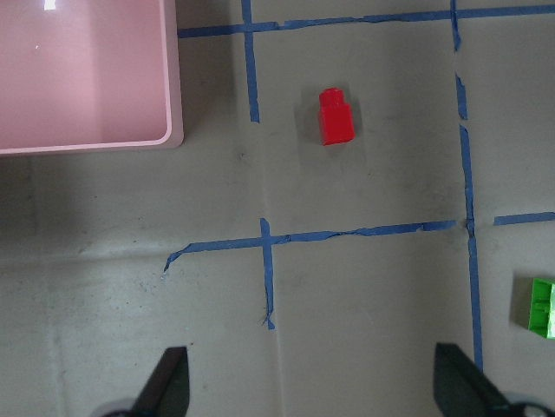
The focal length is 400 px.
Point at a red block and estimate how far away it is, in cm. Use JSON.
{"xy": [335, 118], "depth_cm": 42.6}
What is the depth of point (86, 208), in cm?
45.0
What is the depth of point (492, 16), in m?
0.46
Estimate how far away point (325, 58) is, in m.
0.46
